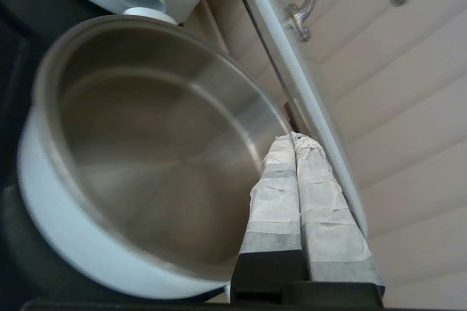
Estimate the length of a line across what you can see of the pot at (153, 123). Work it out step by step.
Real size: about 30.6 cm
Edges: (92, 279), (189, 34)
Size in the image = sqrt((189 - 92)^2 + (279 - 34)^2) = 264 px
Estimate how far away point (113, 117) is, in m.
0.345
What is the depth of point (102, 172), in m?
0.315
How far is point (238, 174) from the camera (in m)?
0.435
